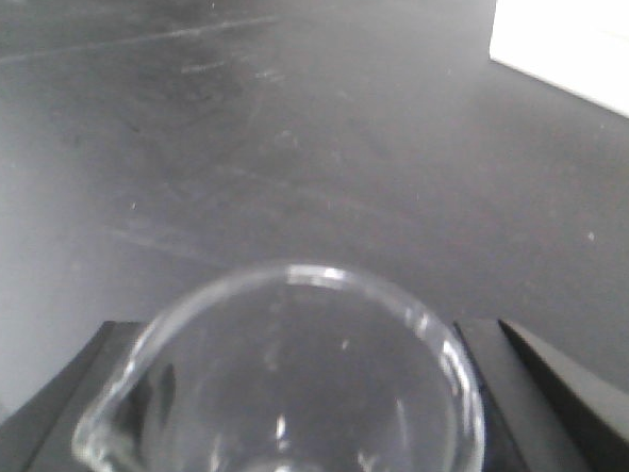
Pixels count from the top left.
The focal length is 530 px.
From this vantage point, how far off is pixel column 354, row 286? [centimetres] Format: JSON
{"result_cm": 19.9}
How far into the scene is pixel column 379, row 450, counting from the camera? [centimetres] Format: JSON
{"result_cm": 11.9}
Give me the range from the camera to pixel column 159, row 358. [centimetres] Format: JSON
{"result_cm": 10.5}
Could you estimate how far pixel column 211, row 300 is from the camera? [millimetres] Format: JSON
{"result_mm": 186}
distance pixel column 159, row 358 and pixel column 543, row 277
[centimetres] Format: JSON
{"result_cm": 17.0}
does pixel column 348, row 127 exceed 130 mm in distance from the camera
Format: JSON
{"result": true}
